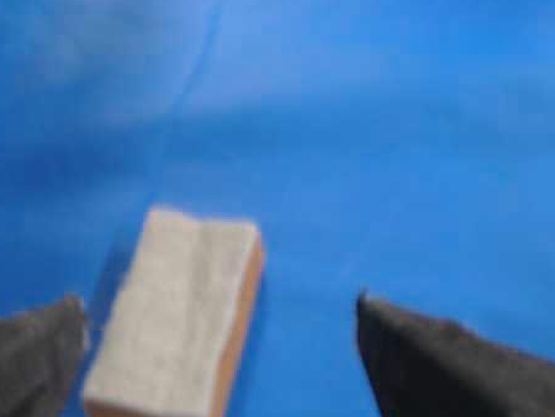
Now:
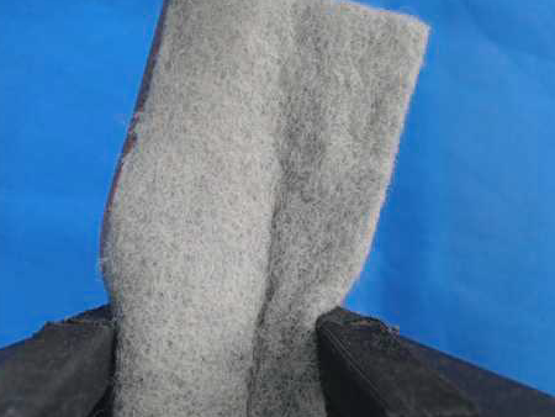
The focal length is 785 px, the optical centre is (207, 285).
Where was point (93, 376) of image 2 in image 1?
on the gripper
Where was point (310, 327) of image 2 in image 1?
moved
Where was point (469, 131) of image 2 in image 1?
out of view
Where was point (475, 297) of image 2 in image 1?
out of view
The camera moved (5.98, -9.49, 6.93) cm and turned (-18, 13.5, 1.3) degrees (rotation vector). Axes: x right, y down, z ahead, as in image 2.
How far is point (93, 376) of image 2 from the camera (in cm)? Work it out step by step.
In image 1: it moves with the camera, so can't triangulate
Depth ≈ 11.8 cm
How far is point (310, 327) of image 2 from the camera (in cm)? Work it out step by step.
In image 1: it moved, so can't triangulate
Depth ≈ 14.0 cm
